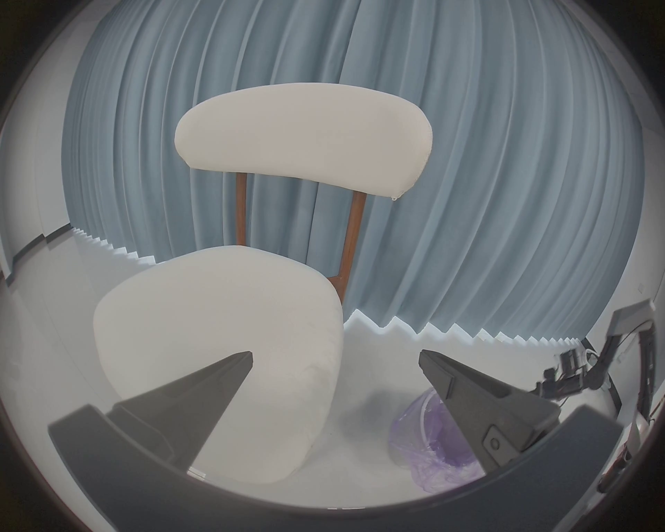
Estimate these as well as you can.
(1) Which would the camera see as farther away: pixel column 252, row 228 or pixel column 195, row 242?
Solution: I think pixel column 195, row 242.
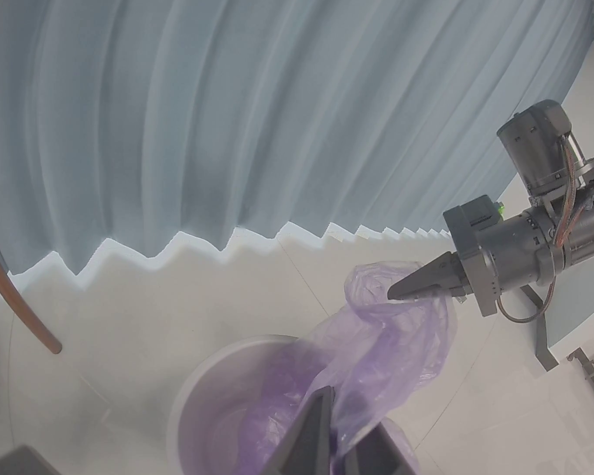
(2) Which would the camera see as farther away: pixel column 230, row 180 or pixel column 489, row 296?
Solution: I think pixel column 230, row 180.
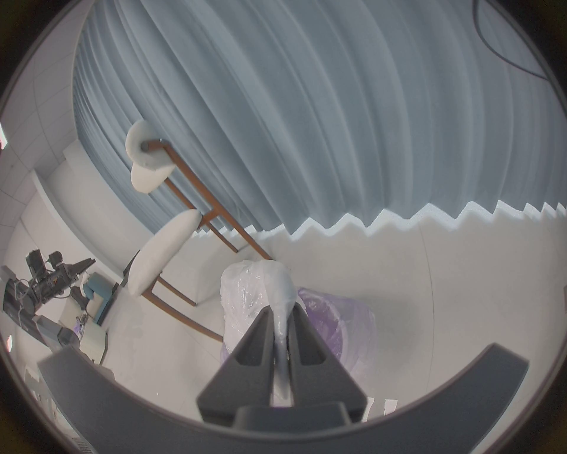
(3) Which would the camera see as farther away: pixel column 341, row 105 or pixel column 340, row 147?
Solution: I think pixel column 340, row 147.
